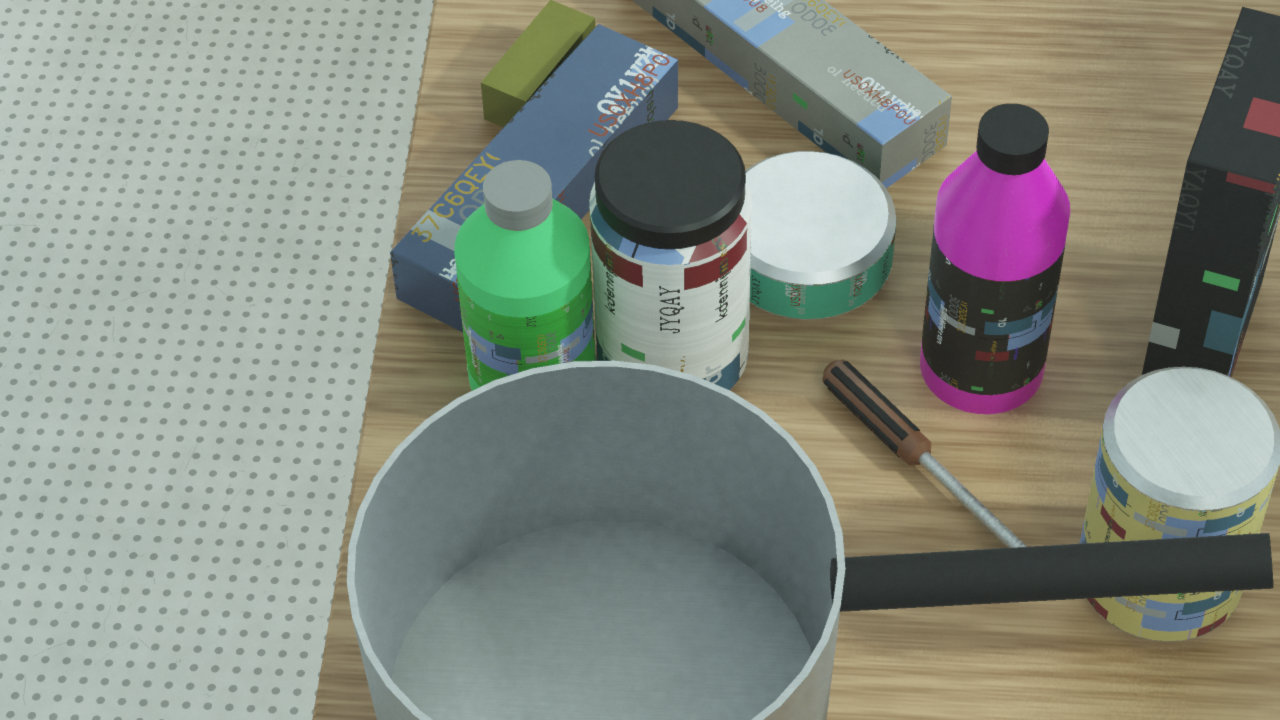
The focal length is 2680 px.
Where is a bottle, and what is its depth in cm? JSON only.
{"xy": [995, 267], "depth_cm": 117.6}
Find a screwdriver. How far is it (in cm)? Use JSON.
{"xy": [904, 438], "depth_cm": 123.4}
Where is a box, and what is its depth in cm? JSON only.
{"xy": [1224, 209], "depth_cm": 113.6}
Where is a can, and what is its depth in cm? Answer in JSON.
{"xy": [817, 235], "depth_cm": 128.4}
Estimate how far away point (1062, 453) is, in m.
1.246
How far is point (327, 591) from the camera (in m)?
2.054
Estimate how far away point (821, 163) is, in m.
1.312
